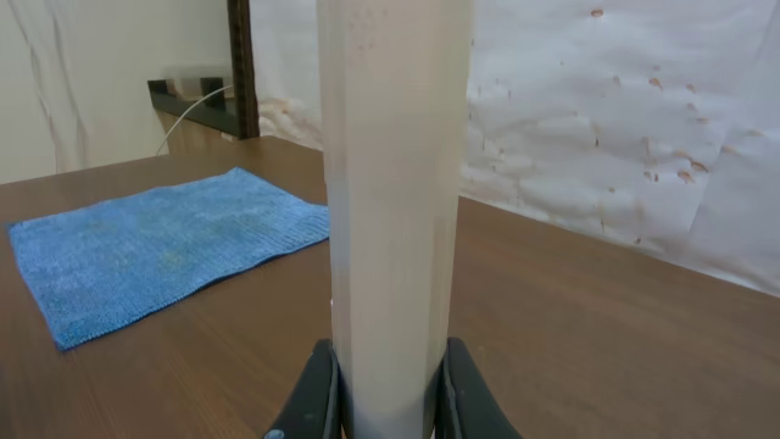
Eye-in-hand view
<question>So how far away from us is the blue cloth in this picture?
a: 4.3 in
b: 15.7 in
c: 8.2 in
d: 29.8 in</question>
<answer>b: 15.7 in</answer>
